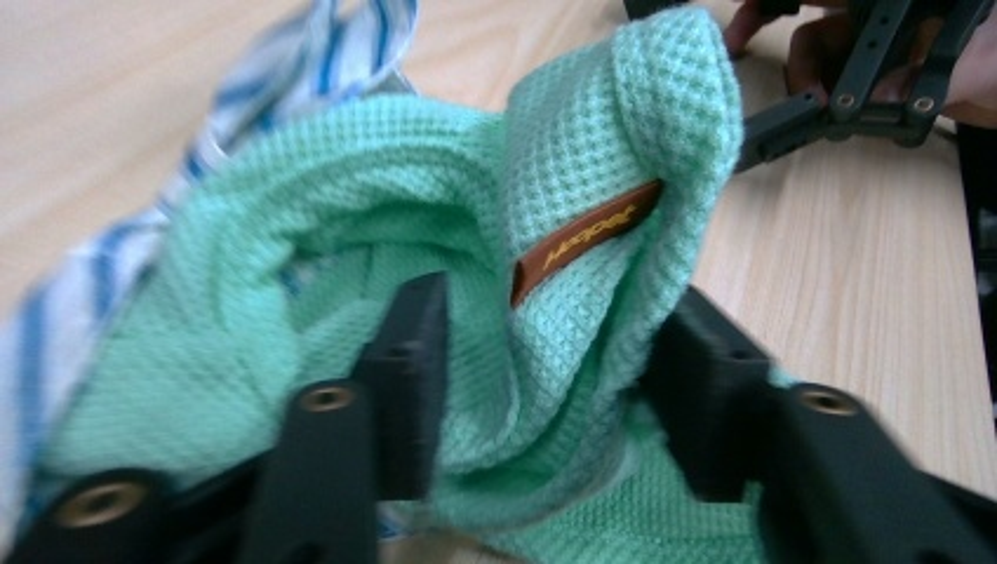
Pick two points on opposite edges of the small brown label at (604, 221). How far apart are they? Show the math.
True size: about 2.7 cm
Edge pixels: (514, 283), (659, 184)
Size in the image = sqrt((659 - 514)^2 + (283 - 184)^2) = 176 px
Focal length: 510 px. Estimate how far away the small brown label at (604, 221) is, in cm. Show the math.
Distance = focal length * true size / size in the image = 510 * 2.7 / 176 = 7.8 cm
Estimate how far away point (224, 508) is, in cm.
6.3
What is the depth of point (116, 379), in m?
0.08
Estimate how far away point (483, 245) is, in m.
0.10
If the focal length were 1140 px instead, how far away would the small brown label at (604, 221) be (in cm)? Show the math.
Distance = focal length * true size / size in the image = 1140 * 2.7 / 176 = 17.5 cm
